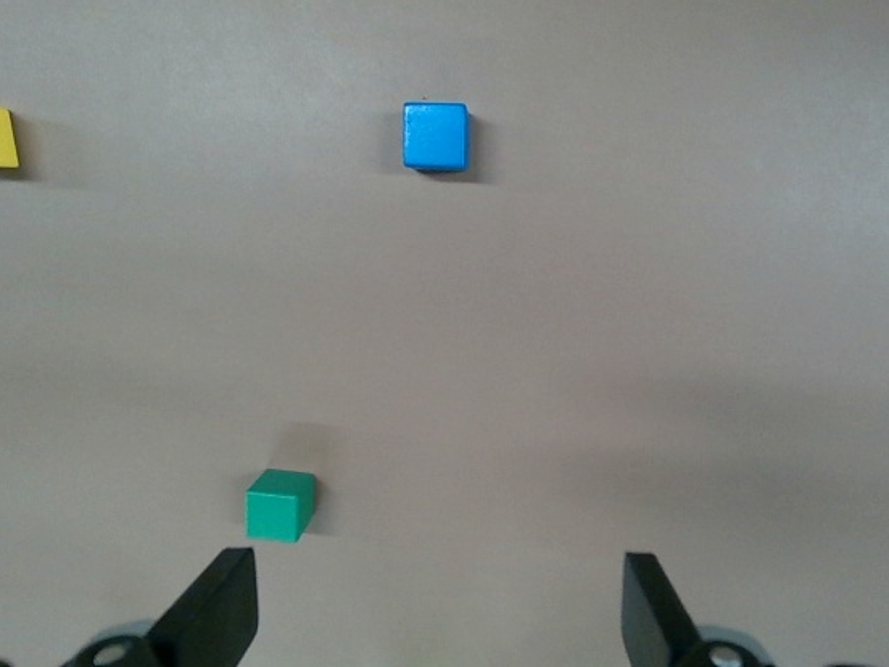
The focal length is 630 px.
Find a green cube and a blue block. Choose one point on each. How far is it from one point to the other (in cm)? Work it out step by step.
Green cube: pixel (281, 498), depth ≈ 57.4 cm
Blue block: pixel (435, 124), depth ≈ 49.3 cm
Offset across the image ≈ 35.0 cm
Depth offset = 57.4 - 49.3 = 8.1 cm
Straight-line distance = √(offset across the image² + depth offset²) = √(35.0² + 8.1²) = 35.9 cm
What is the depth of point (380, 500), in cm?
62.3
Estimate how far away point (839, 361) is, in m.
0.575
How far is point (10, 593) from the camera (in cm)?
66.0
